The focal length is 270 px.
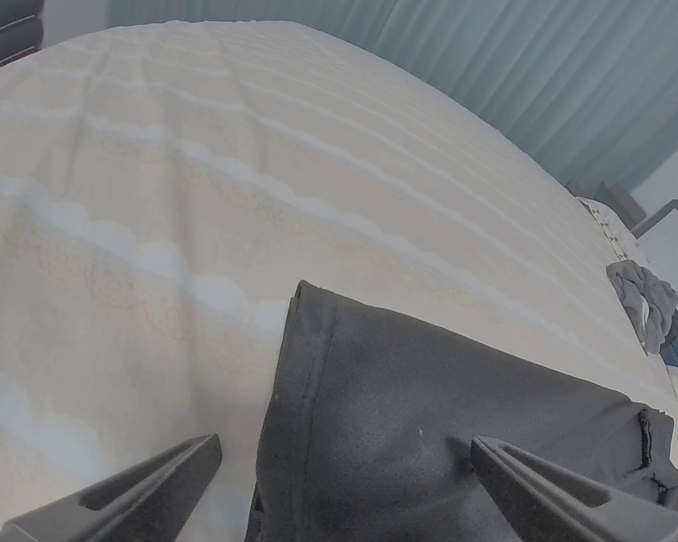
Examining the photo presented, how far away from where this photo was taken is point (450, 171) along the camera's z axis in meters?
0.307

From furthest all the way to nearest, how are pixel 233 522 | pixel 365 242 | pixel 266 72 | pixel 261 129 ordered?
pixel 266 72, pixel 261 129, pixel 365 242, pixel 233 522

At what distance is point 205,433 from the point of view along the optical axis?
71 millimetres

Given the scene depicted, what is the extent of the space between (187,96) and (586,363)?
42.8 cm

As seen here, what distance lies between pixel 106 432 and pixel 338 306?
0.324 ft

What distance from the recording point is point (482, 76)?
3.482 ft

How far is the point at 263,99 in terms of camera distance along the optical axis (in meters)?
0.232

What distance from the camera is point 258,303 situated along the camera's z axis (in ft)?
0.353

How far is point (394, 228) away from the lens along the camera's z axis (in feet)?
0.590

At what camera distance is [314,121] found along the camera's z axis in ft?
0.782

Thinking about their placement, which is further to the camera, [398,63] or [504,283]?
[398,63]

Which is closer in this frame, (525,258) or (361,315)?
(361,315)

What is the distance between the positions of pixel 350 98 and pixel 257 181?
0.843 feet

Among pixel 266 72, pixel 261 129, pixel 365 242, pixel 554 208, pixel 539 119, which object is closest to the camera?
pixel 365 242

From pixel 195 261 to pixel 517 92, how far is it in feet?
5.157

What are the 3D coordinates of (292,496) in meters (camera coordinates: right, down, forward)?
(-0.015, 0.069, 0.067)

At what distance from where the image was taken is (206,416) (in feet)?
0.243

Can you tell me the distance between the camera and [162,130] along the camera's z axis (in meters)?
0.150

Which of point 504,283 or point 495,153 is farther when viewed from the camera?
point 495,153

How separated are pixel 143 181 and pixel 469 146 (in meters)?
0.512

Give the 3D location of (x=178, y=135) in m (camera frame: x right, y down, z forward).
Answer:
(-0.100, -0.089, 0.153)

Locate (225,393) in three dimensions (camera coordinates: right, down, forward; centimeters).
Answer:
(-3.8, 4.0, 8.1)

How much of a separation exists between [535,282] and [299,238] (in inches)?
9.30
